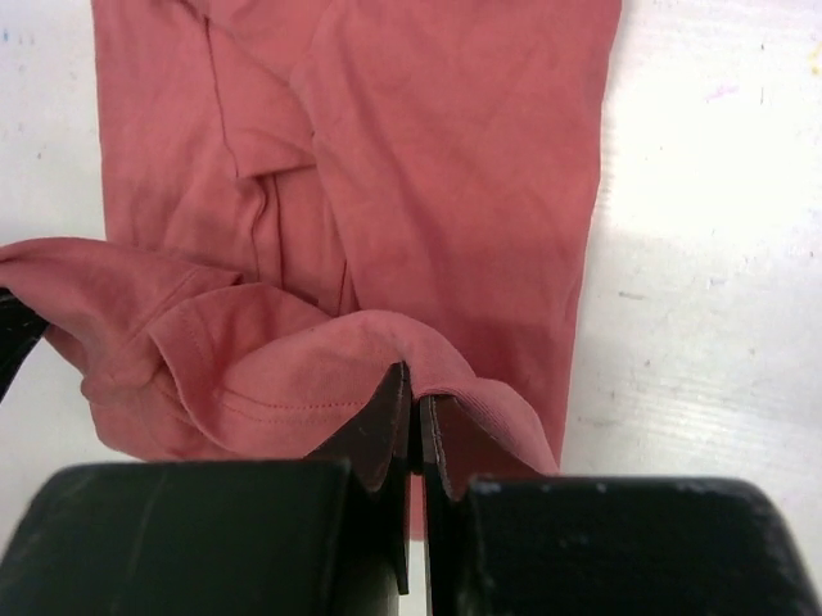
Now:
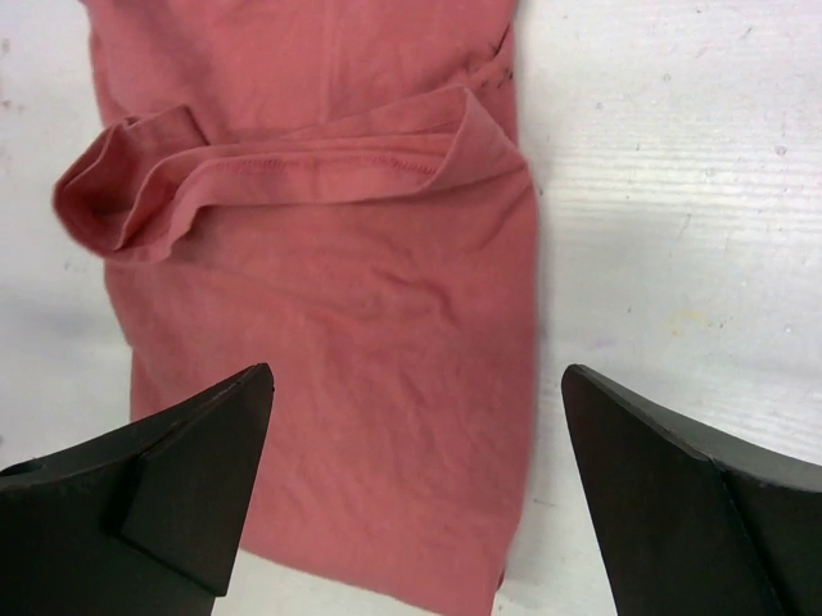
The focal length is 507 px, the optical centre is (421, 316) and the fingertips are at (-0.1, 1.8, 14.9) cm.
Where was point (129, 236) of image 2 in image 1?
out of view
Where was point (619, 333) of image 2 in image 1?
[745, 77]
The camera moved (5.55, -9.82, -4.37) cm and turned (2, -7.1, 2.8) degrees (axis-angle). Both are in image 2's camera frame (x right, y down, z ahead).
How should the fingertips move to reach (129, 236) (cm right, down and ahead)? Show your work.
Match in image 1: out of view, so can't triangulate
Depth ≈ 25.5 cm
Right of the camera ≈ -14.9 cm
Down from the camera ≈ -4.0 cm
From the fingertips = (right, down, depth) − fingertips = (-14.9, -4.0, 25.5) − (-0.1, 1.8, 14.9) = (-14.8, -5.8, 10.6) cm
Would closing now pinch that exact spot? no
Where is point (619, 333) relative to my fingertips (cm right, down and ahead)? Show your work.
Match in image 1: (745, 77)
Lens distortion: small
Without the rotation = (745, 77) rotated by (-2, 7.1, -2.8) degrees = (822, 59)
Parallax in y = 59 − 333 = -274 px
Pixels from centre = 59 − 316 = -257 px
Depth = (focal length × move down − pixels from centre × move ahead) ÷ parallax = (507 × (-9.82) − (-257) × (-4.37)) ÷ (-274) = (-4978.74 − 1123.09) ÷ (-274) = -6101.83 ÷ (-274) = 22.3 cm
Right of the camera = (x − centre x) × depth ÷ focal length = (619 − 421) × 22.3 ÷ 507 = 8.7 cm
Down from the camera = (y − centre y) × depth ÷ focal length = (333 − 316) × 22.3 ÷ 507 = 0.7 cm
From the fingertips = (right, down, depth) − fingertips = (8.7, 0.7, 22.3) − (-0.1, 1.8, 14.9) = (8.8, -1.1, 7.4) cm
Would closing now pinch that exact spot? no
